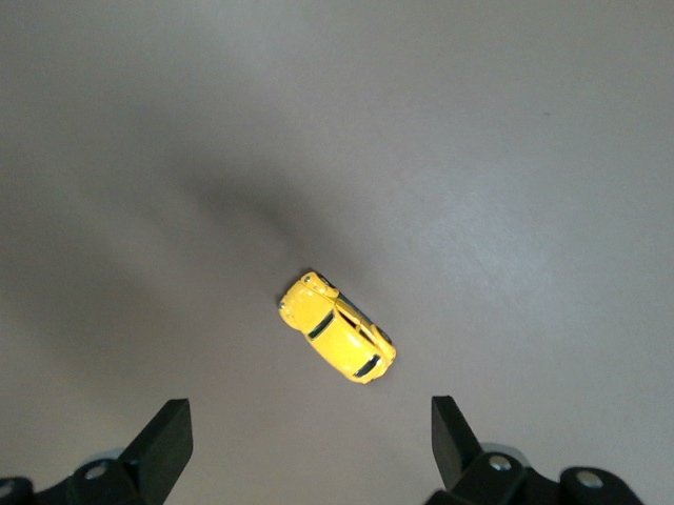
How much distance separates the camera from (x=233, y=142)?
34.1 centimetres

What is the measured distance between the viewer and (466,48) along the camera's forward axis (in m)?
0.313

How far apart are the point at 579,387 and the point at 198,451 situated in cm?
35.0

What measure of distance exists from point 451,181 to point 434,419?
0.227m

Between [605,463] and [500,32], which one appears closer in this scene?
[500,32]

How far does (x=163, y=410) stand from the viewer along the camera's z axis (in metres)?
0.135

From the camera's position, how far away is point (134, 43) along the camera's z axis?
1.103ft

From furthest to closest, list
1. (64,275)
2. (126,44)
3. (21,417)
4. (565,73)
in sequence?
(21,417) > (64,275) > (126,44) > (565,73)

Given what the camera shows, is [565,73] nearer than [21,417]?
Yes

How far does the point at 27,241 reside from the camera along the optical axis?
37.0 cm

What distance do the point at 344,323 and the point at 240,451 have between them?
0.179 m

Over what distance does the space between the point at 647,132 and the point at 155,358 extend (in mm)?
454

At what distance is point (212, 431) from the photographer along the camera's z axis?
381 mm

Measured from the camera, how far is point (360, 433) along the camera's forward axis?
0.369 metres

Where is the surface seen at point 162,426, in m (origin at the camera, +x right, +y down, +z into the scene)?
(-0.055, 0.054, 0.126)

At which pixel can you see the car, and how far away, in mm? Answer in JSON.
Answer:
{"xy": [337, 341], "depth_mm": 312}

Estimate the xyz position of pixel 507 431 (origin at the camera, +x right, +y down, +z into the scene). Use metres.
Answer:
(0.147, 0.156, 0.355)

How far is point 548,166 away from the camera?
0.320 metres
